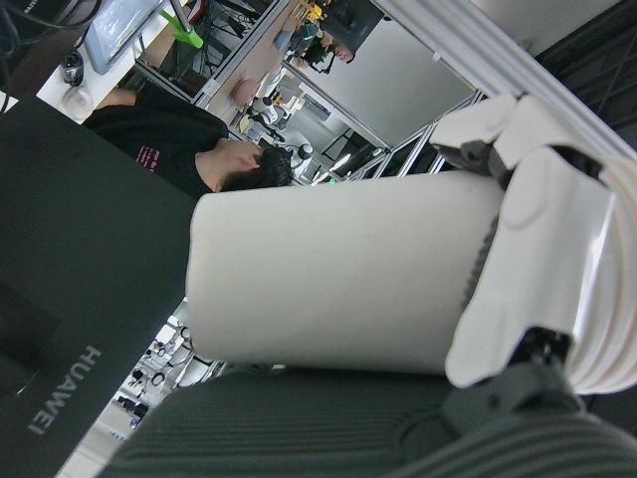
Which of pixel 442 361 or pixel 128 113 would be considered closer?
pixel 442 361

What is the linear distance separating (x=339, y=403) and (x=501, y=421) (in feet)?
0.127

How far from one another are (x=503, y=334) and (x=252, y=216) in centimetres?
7.3

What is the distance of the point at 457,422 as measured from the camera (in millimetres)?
87

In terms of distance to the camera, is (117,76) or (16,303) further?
(117,76)

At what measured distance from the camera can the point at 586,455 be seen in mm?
73

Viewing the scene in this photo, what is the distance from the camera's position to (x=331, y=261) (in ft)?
0.390

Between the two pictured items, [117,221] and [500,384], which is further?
[117,221]

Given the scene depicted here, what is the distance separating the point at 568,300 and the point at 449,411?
0.031 m

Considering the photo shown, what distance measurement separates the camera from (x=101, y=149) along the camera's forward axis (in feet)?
1.957

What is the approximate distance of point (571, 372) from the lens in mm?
105

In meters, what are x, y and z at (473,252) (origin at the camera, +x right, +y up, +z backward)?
(0.038, -0.002, -0.115)

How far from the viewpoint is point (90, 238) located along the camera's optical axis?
0.563m

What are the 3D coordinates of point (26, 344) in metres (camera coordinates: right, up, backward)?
(-0.330, -0.114, -0.517)

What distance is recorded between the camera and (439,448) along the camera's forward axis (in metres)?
0.086

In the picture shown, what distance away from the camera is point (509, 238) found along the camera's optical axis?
0.092 meters

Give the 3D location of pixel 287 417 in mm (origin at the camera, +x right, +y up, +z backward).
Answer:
(-7, -38, -100)

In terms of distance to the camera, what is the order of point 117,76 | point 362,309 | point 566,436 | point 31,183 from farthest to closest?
point 117,76 → point 31,183 → point 362,309 → point 566,436

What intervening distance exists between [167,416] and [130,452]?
0.41 inches

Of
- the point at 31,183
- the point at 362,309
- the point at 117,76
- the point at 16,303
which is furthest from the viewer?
the point at 117,76

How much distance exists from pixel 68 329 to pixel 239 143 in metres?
0.795

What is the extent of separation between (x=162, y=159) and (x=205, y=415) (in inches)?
44.23

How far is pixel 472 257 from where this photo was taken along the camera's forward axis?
0.114m
